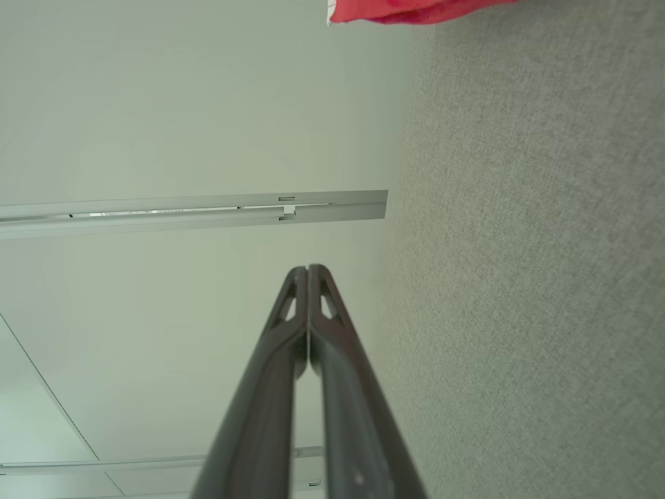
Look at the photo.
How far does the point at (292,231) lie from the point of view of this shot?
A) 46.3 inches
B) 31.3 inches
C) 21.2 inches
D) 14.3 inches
B
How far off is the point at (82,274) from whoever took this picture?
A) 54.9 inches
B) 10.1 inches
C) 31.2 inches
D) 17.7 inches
C
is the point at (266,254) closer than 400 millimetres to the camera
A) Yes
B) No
B
